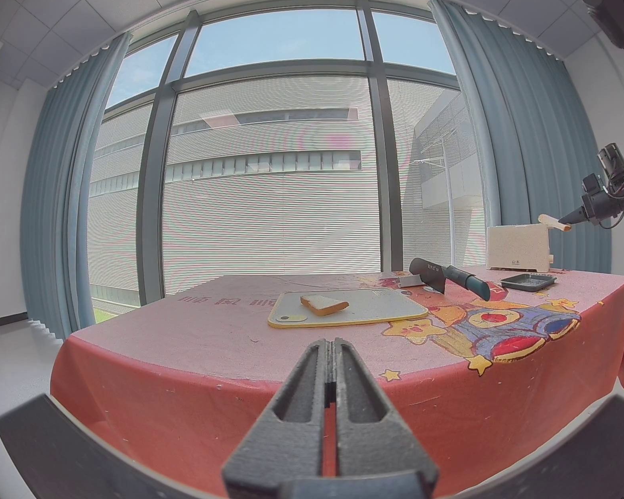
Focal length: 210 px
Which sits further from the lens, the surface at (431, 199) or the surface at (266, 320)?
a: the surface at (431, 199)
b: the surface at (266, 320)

a

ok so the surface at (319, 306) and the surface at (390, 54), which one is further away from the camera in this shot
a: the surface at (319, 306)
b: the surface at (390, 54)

b

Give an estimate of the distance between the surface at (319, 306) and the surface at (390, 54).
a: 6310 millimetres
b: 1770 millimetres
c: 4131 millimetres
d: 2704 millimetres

b

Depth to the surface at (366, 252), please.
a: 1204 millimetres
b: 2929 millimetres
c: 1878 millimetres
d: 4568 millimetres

a

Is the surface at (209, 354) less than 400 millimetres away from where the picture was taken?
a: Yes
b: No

a

